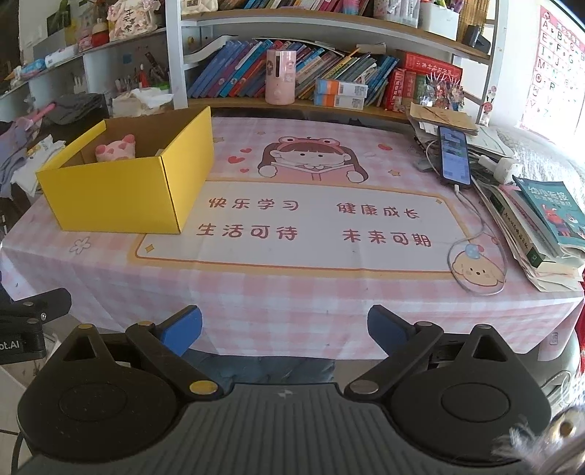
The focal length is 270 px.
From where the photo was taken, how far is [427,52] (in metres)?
0.708

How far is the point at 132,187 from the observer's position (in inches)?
11.64

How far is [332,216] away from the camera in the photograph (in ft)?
1.288

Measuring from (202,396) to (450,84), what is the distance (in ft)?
3.082

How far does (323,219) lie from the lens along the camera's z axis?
0.386 metres

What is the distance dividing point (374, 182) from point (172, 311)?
1.314ft

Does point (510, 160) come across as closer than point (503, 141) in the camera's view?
Yes

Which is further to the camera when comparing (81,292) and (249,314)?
(81,292)

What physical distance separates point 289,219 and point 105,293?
0.975 ft

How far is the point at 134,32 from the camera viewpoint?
52.1 cm

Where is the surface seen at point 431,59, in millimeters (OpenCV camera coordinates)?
(465, -581, 616)

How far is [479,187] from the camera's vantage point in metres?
0.466

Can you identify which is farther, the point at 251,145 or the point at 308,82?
the point at 308,82

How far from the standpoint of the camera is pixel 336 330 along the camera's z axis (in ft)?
1.077

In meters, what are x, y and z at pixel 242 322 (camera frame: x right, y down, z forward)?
(-0.052, 0.098, 0.329)

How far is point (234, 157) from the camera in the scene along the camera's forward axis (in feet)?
1.708

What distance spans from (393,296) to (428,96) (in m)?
0.675
